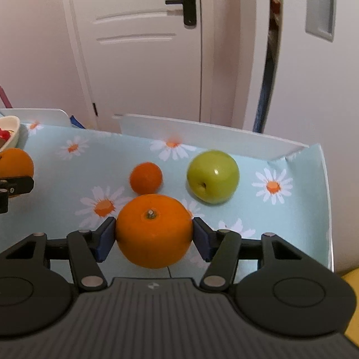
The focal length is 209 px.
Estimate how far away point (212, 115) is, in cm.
118.2
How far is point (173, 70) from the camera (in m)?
1.06
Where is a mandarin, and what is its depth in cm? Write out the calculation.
Pixel: (146, 178)
Edges: (129, 180), (162, 176)
Span in the image = √((162 − 129)² + (180 − 176)²) = 33 px
True span ≈ 3.6 cm
Depth = focal length × true span ÷ span in the image = 209 × 3.6 ÷ 33 = 22.8 cm
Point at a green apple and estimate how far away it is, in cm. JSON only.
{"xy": [213, 175], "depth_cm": 19.1}
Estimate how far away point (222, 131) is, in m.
0.25
